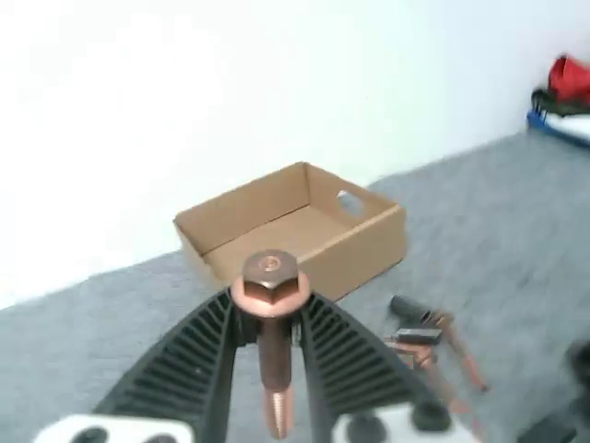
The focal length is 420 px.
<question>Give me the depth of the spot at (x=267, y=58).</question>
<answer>Estimated at 49.6cm.</answer>
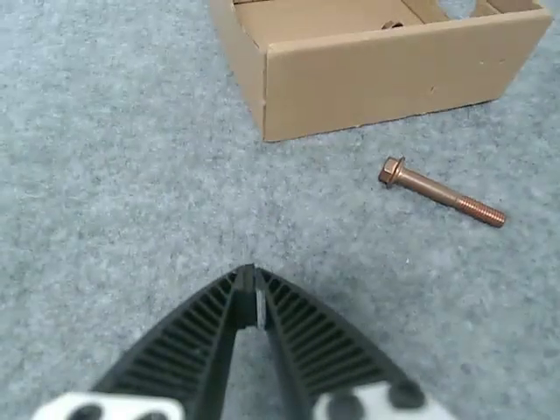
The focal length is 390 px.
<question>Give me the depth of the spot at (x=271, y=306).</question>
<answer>Estimated at 10.9cm.</answer>
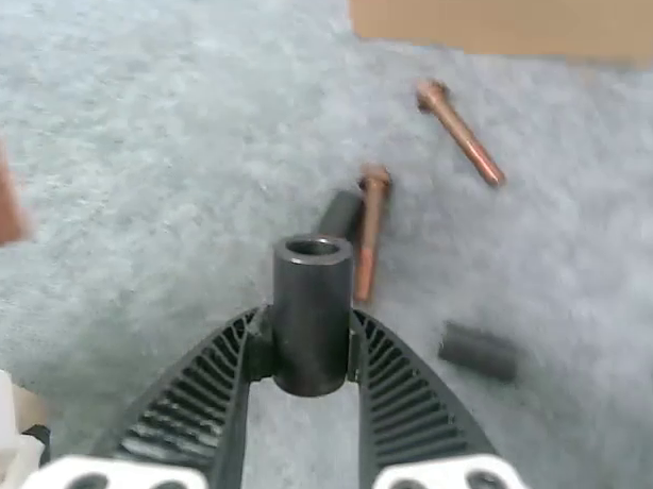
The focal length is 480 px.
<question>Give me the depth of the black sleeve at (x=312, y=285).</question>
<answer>Estimated at 11.1cm.</answer>
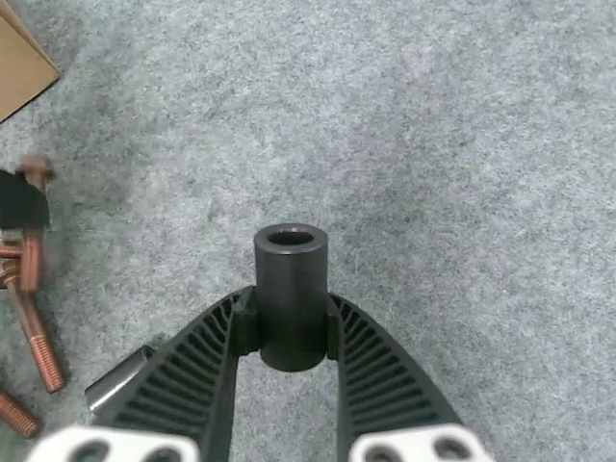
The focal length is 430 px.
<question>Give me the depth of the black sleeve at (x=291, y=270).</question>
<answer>Estimated at 11.0cm.</answer>
